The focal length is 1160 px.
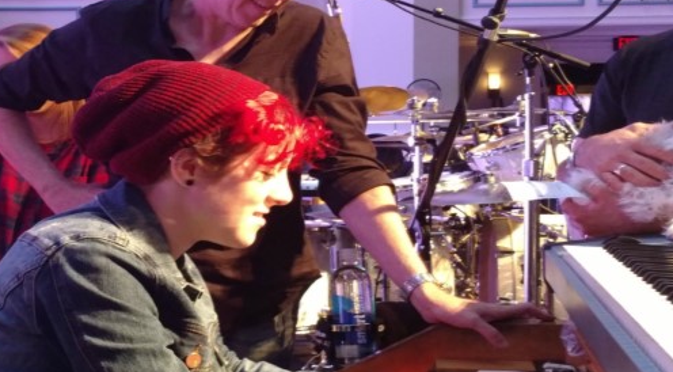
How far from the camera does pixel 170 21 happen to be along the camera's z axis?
8.11 ft

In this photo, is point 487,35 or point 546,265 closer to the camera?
point 546,265

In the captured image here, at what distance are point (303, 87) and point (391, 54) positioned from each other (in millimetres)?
9870

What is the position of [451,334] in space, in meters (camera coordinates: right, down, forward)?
(0.21, 0.27, 2.11)

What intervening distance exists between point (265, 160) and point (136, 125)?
18 cm

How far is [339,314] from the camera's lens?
2860 millimetres

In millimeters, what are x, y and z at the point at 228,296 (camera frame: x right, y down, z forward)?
(-216, 222, 2314)

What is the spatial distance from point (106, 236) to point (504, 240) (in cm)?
559

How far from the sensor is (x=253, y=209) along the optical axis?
5.19 ft

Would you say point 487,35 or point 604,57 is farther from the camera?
point 604,57

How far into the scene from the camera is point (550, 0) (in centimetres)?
1280

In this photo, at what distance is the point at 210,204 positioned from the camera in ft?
5.14

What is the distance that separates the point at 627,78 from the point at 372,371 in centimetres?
96

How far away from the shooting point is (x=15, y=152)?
2.54m

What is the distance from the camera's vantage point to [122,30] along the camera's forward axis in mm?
2445

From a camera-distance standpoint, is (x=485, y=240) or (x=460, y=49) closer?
(x=485, y=240)

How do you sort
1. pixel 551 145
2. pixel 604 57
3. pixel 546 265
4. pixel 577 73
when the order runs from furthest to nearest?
pixel 604 57, pixel 577 73, pixel 551 145, pixel 546 265

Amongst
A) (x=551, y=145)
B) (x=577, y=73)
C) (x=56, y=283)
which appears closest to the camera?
(x=56, y=283)

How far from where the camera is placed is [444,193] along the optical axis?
18.8 ft

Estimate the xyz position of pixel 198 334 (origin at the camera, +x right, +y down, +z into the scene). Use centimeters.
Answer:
(-19, 20, 158)

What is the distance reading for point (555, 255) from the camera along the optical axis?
2013mm

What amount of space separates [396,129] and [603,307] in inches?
359

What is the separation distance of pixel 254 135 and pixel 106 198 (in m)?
0.25
